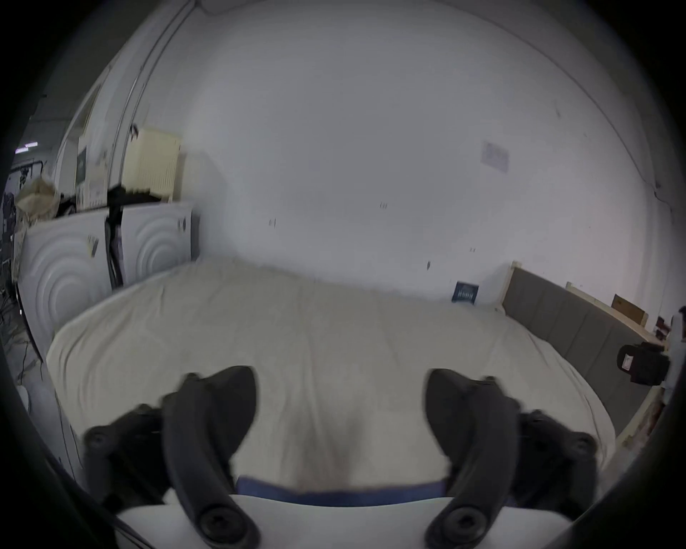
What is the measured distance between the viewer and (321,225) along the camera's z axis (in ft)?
3.823

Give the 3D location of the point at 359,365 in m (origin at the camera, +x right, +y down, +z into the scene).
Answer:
(0.044, 0.239, 0.510)

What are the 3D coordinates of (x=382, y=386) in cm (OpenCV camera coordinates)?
(9.6, 27.1, 44.7)

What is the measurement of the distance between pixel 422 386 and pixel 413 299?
0.649 meters

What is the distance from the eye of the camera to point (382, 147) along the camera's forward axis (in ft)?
3.279

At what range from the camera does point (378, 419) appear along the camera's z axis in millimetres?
352

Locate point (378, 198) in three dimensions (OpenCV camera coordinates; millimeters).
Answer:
(199, -438, 1089)

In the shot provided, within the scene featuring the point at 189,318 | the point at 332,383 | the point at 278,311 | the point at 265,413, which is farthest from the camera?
the point at 278,311

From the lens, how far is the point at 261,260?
1265mm

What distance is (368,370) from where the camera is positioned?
494 mm

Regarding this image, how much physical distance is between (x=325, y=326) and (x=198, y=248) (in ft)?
4.224

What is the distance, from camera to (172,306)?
0.551 meters

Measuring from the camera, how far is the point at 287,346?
1.740 ft

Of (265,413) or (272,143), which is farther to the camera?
(272,143)

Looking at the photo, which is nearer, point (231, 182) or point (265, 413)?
point (265, 413)

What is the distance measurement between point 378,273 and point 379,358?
27.95 inches

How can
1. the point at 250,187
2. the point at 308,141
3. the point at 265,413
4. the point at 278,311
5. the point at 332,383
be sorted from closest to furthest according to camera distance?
1. the point at 265,413
2. the point at 332,383
3. the point at 278,311
4. the point at 308,141
5. the point at 250,187

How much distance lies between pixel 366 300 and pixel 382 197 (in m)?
0.584

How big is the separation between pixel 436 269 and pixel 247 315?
1.055 meters

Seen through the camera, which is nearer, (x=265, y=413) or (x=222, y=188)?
(x=265, y=413)

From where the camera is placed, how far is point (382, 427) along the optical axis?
33.4 centimetres

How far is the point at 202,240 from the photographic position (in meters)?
1.282

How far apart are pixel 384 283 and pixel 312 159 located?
859 mm
